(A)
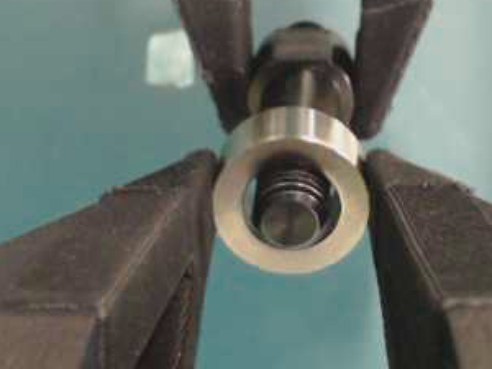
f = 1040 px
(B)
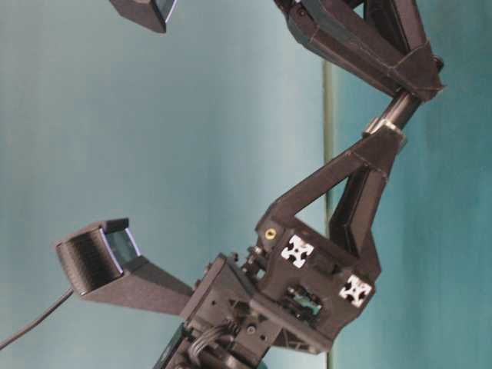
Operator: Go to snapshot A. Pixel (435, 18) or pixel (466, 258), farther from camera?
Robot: Pixel (435, 18)
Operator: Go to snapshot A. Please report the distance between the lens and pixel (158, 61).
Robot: About 0.258 m
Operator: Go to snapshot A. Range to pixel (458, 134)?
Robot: About 0.255 m
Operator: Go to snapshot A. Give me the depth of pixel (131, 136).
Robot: About 0.250 m
